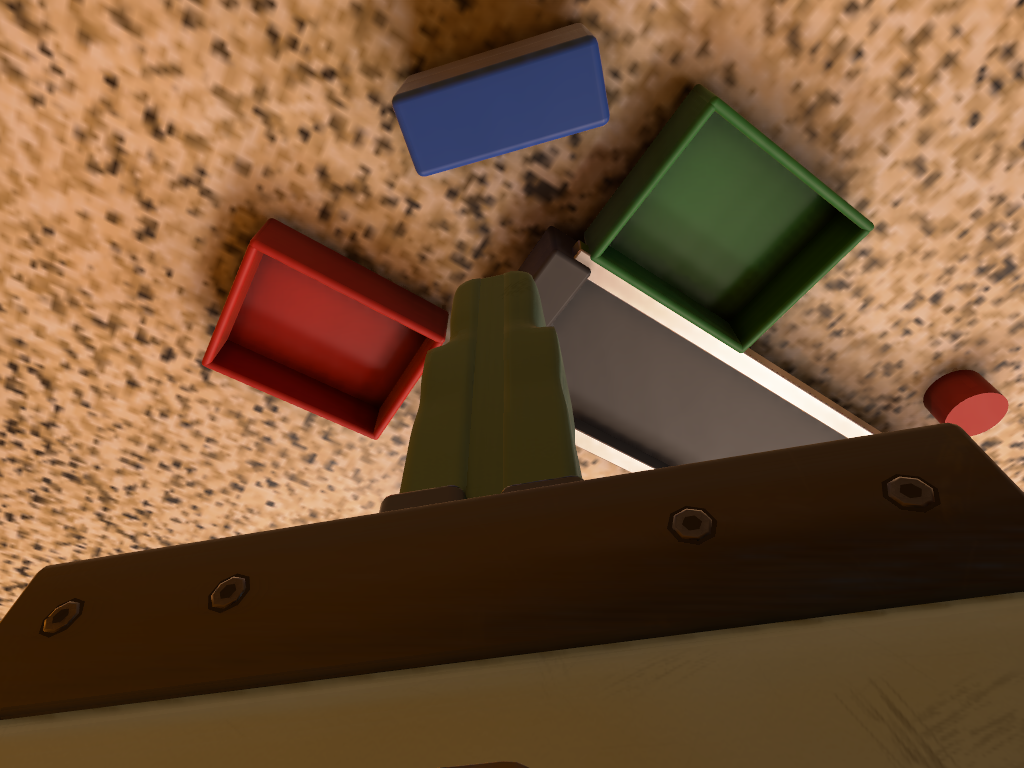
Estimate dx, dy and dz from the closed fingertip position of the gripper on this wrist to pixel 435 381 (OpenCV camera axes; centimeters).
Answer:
(-1.2, 1.9, -3.9)

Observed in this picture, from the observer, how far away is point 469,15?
8.39 inches

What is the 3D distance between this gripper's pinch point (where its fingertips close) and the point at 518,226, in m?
0.121

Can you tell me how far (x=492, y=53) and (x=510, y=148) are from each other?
0.037 metres

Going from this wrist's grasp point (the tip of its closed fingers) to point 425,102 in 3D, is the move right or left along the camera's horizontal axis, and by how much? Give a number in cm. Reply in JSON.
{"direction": "left", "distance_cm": 2.6}

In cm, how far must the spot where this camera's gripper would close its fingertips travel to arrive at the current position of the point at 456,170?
12.0

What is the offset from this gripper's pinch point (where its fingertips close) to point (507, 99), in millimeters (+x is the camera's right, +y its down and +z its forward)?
(1, -74, 42)

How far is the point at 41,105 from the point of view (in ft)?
0.753

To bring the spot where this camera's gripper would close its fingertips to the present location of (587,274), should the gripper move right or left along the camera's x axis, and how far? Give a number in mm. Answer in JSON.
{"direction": "right", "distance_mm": 34}

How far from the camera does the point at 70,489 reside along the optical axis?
35.8 cm

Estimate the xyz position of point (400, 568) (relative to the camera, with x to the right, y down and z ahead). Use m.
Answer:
(-0.012, 0.020, 0.062)

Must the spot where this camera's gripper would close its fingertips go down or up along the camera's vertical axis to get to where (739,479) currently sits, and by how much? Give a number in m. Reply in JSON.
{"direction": "down", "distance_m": 0.029}

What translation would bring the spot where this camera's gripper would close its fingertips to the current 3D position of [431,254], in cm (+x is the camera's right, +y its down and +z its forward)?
(-3.4, -4.0, 11.7)

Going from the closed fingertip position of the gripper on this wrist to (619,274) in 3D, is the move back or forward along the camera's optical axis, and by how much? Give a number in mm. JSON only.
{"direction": "forward", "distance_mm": 96}

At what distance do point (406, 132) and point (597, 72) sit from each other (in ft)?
0.216

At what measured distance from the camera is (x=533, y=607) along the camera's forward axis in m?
0.055

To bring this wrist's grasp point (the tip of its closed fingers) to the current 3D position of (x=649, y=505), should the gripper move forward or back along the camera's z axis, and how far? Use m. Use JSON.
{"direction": "back", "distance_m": 0.089}

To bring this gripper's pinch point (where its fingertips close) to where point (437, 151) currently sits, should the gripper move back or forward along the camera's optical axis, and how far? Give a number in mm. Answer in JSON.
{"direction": "forward", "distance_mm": 52}

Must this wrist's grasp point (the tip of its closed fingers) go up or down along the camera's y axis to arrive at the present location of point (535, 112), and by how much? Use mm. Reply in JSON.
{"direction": "up", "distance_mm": 71}
